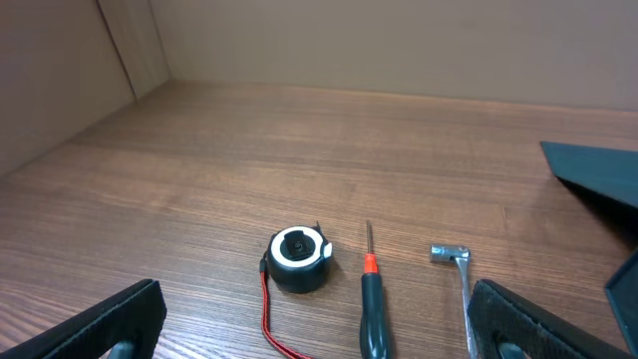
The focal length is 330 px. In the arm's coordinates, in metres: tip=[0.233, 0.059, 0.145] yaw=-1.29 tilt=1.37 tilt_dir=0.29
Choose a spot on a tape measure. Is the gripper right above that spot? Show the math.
Tape measure: pixel (298, 260)
Going straight down, the gripper lands: below the picture
Gap right in the picture ≈ -0.022 m
Gap up in the picture ≈ 0.112 m
Picture right, in the arm's axes = (cos(yaw), sin(yaw)) = (cos(-1.29), sin(-1.29)) = (0.277, -0.961)
Picture up, in the arm's axes = (-sin(yaw), cos(yaw)) = (0.961, 0.277)
Move = gap right × picture right + gap up × picture up = -0.022 × (0.277, -0.961) + 0.112 × (0.961, 0.277) = (0.102, 0.052) m
New position = tip + move = (0.233, 0.059) + (0.102, 0.052) = (0.335, 0.111) m
Distance to move = √(0.102² + 0.052²) = 0.114 m
Lined up (within 0.02 m)? 0.114 ≥ 0.02, so no
